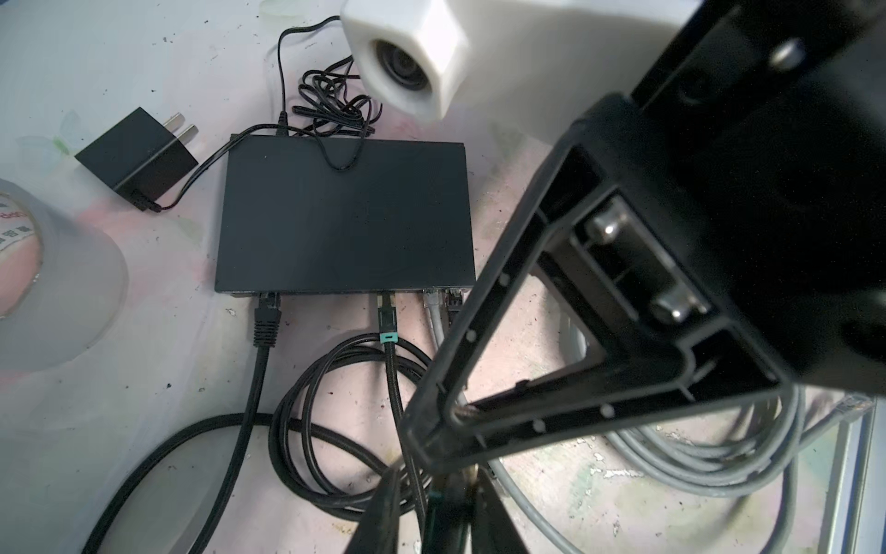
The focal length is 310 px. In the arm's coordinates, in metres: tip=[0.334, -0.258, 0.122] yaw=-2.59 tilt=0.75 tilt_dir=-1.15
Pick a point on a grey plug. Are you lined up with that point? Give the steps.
Grey plug: pixel (434, 299)
Going straight down, the gripper lands at: (430, 478)
Gap right in the image ≈ 0.014 m
Gap up in the image ≈ 0.078 m
Image right, in the arm's axes = (cos(yaw), sin(yaw)) = (cos(-2.59), sin(-2.59)) = (-0.852, -0.524)
Image up, in the arm's axes = (-sin(yaw), cos(yaw)) = (0.524, -0.852)
Move = gap right × image right + gap up × image up = 0.014 × (-0.852, -0.524) + 0.078 × (0.524, -0.852) = (0.029, -0.074) m
Target = tip + move = (0.334, -0.258) + (0.029, -0.074) = (0.363, -0.332) m
Distance to move = √(0.029² + (-0.074)²) = 0.079 m
Lined up (within 0.02 m)? 0.079 ≥ 0.02, so no
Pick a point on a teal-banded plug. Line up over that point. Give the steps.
Teal-banded plug: pixel (386, 319)
Going straight down, the gripper lands at: (430, 478)
Gap right in the image ≈ -0.017 m
Gap up in the image ≈ 0.066 m
Image right, in the arm's axes = (cos(yaw), sin(yaw)) = (cos(-2.59), sin(-2.59)) = (-0.852, -0.524)
Image up, in the arm's axes = (-sin(yaw), cos(yaw)) = (0.524, -0.852)
Move = gap right × image right + gap up × image up = -0.017 × (-0.852, -0.524) + 0.066 × (0.524, -0.852) = (0.049, -0.047) m
Target = tip + move = (0.334, -0.258) + (0.049, -0.047) = (0.383, -0.305) m
Distance to move = √(0.049² + (-0.047)²) = 0.068 m
Lined up before moving (within 0.02 m)? 0.068 ≥ 0.02, so no
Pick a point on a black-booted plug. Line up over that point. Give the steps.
Black-booted plug: pixel (266, 312)
Going straight down, the gripper lands at: (430, 478)
Gap right in the image ≈ -0.090 m
Gap up in the image ≈ 0.069 m
Image right, in the arm's axes = (cos(yaw), sin(yaw)) = (cos(-2.59), sin(-2.59)) = (-0.852, -0.524)
Image up, in the arm's axes = (-sin(yaw), cos(yaw)) = (0.524, -0.852)
Move = gap right × image right + gap up × image up = -0.090 × (-0.852, -0.524) + 0.069 × (0.524, -0.852) = (0.113, -0.012) m
Target = tip + move = (0.334, -0.258) + (0.113, -0.012) = (0.447, -0.270) m
Distance to move = √(0.113² + (-0.012)²) = 0.114 m
Lined up before moving (within 0.02 m)? 0.114 ≥ 0.02, so no
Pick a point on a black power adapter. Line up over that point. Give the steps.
Black power adapter: pixel (139, 158)
Going straight down, the gripper lands at: (430, 478)
Gap right in the image ≈ -0.174 m
Gap up in the image ≈ 0.158 m
Image right, in the arm's axes = (cos(yaw), sin(yaw)) = (cos(-2.59), sin(-2.59)) = (-0.852, -0.524)
Image up, in the arm's axes = (-sin(yaw), cos(yaw)) = (0.524, -0.852)
Move = gap right × image right + gap up × image up = -0.174 × (-0.852, -0.524) + 0.158 × (0.524, -0.852) = (0.231, -0.043) m
Target = tip + move = (0.334, -0.258) + (0.231, -0.043) = (0.565, -0.301) m
Distance to move = √(0.231² + (-0.043)²) = 0.235 m
Lined up before moving (within 0.02 m)? 0.235 ≥ 0.02, so no
